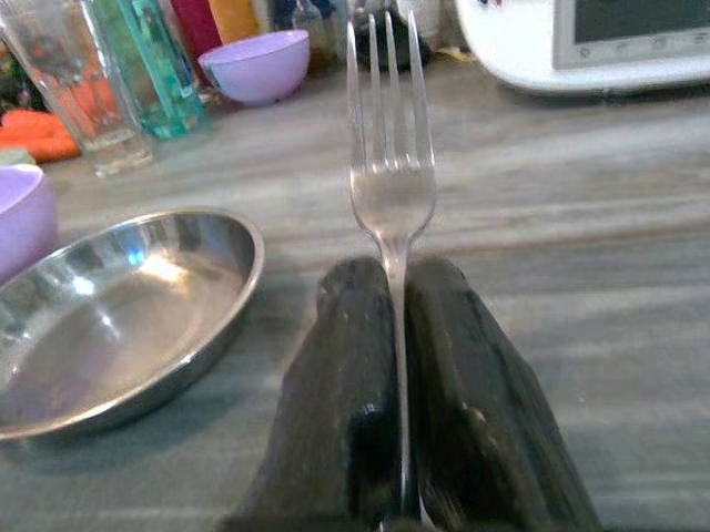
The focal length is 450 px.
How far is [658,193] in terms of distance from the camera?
235mm

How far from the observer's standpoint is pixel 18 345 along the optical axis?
0.729 ft

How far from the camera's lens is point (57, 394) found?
0.656 ft

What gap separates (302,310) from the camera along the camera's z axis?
0.210 meters

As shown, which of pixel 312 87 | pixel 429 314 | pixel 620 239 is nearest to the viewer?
pixel 429 314

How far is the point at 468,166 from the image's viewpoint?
30.4cm

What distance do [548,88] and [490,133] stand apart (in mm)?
57

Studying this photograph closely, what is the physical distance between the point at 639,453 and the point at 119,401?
0.169 meters

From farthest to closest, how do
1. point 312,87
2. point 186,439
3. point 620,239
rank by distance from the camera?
point 312,87, point 620,239, point 186,439

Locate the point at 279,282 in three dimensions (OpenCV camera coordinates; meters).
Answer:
(-0.039, 0.011, 0.230)

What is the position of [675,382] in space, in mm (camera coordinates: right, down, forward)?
(105, 40, 147)

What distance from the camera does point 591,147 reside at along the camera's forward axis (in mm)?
291

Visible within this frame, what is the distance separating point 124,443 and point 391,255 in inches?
5.31

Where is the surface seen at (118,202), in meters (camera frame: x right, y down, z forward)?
(-0.202, -0.049, 0.381)

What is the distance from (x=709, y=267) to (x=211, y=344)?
205mm

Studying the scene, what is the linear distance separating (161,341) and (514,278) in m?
0.168

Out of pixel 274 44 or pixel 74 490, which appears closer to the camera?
pixel 74 490

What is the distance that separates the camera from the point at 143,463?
162mm

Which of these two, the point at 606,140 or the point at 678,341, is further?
the point at 606,140

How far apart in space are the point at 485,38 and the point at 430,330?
0.360 meters

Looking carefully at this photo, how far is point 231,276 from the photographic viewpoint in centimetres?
22.3

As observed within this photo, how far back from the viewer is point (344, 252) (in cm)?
24.4

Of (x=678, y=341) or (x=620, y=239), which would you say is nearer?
(x=678, y=341)
